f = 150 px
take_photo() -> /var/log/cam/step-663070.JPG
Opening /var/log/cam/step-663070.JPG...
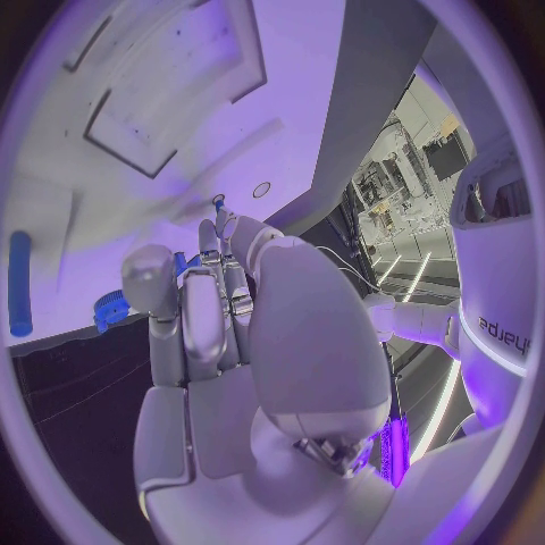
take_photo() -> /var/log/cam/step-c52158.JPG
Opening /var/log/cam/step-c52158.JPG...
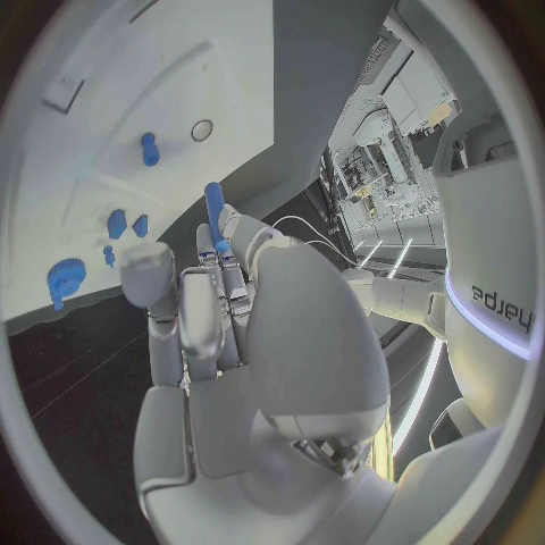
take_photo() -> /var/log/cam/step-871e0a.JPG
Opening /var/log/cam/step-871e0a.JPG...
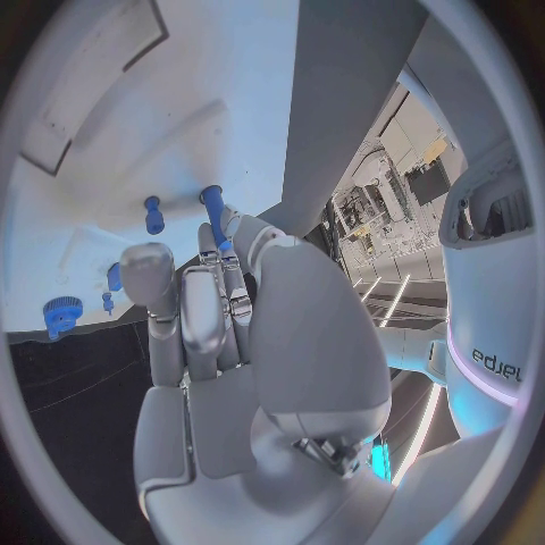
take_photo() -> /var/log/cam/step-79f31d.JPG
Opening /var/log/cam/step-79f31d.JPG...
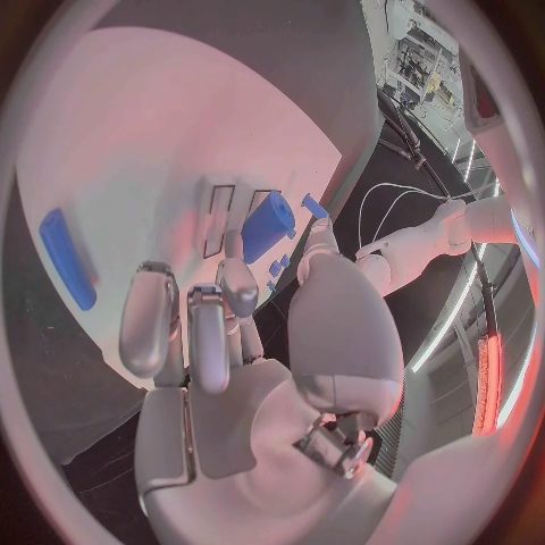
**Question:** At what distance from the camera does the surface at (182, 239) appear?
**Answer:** 11.0 centimetres.

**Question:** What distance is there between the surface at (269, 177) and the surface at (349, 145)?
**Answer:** 24.7 centimetres.

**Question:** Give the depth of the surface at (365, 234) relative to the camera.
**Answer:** 63.6 centimetres.

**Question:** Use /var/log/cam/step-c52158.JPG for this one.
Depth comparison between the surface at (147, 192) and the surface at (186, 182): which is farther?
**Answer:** The surface at (186, 182).

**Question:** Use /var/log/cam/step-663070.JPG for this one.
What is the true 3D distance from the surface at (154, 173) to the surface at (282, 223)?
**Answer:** 30.8 centimetres.

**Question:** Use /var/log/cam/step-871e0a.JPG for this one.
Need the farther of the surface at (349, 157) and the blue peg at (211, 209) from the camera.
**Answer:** The surface at (349, 157).

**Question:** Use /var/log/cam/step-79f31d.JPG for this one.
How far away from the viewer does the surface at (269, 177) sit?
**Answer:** 14.5 centimetres.

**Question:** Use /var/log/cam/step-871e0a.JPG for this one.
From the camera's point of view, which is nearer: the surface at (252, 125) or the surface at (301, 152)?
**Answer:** The surface at (252, 125).

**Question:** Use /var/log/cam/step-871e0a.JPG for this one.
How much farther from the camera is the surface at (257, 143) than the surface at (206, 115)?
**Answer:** 4.3 centimetres.

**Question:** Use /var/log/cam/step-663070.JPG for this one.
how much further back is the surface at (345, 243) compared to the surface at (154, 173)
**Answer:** 62.0 centimetres.

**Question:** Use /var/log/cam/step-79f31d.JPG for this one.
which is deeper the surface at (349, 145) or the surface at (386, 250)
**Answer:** The surface at (386, 250).

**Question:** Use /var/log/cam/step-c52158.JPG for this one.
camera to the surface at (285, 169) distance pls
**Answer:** 33.7 centimetres.

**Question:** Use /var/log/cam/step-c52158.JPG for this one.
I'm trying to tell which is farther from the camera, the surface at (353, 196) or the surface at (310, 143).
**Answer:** The surface at (353, 196).

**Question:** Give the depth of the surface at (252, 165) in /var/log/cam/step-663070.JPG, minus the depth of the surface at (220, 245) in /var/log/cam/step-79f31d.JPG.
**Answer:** -2.2 centimetres.

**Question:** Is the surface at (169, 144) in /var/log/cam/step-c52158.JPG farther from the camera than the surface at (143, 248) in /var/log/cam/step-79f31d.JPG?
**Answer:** Yes.

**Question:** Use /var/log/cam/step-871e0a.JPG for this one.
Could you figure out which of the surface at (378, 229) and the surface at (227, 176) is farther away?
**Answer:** The surface at (378, 229).

